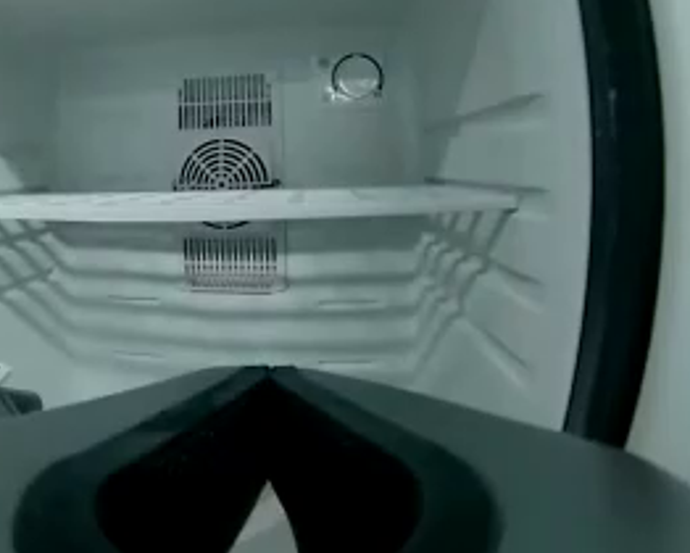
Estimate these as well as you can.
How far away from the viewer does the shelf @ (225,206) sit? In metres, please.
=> 0.182m
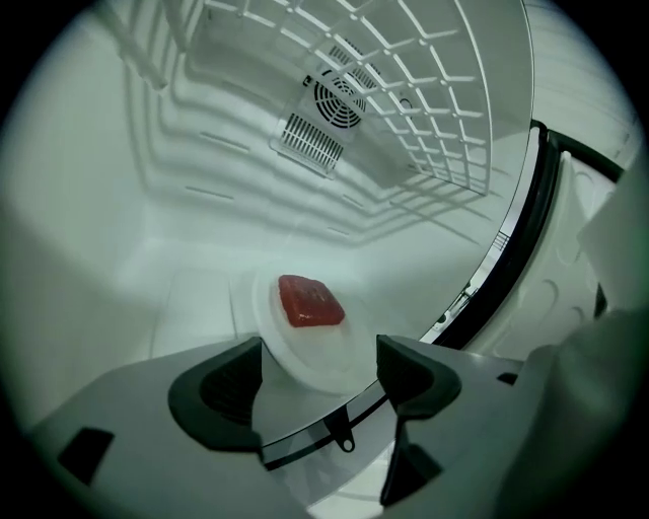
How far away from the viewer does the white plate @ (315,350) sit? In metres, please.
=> 0.143m
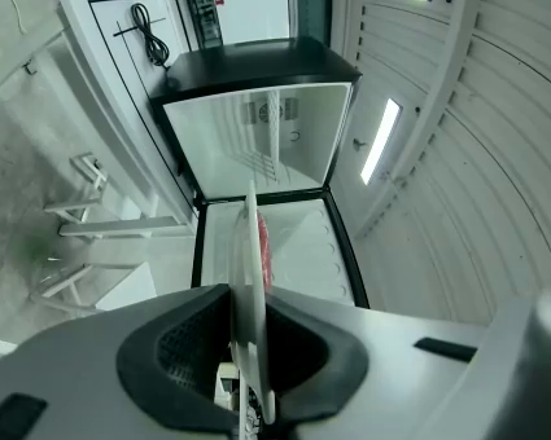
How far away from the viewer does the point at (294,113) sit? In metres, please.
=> 0.634m
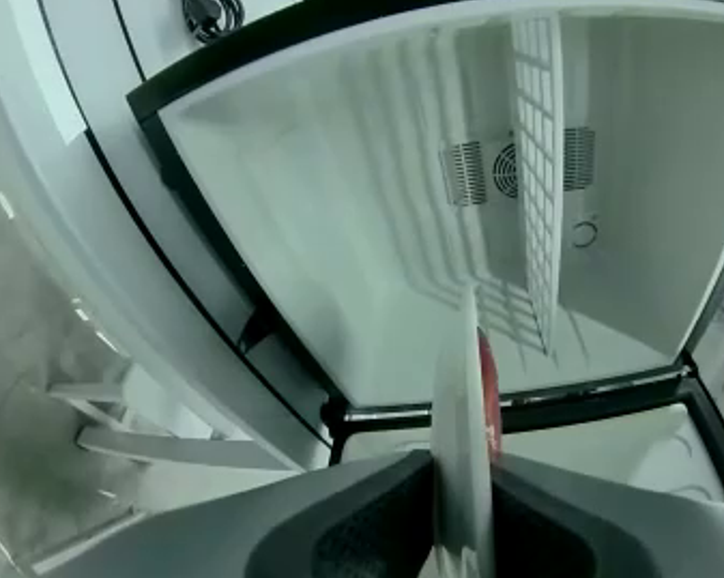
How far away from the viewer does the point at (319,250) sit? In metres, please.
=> 0.392m
